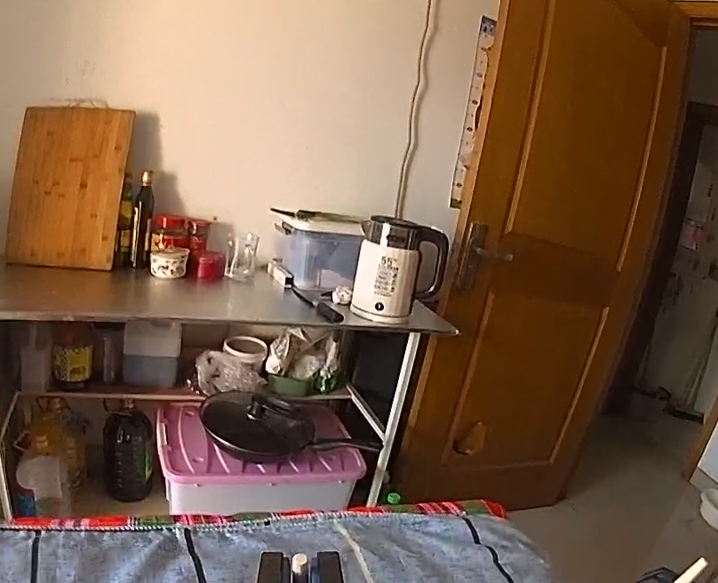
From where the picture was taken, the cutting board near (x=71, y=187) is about 1.29 metres away.
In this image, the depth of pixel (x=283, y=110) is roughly 1.51 metres.
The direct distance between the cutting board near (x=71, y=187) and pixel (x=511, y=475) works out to 1.66 metres.
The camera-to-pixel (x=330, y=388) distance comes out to 1.63 metres.
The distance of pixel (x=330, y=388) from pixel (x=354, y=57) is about 1.01 metres.
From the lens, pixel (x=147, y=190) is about 1.39 metres away.
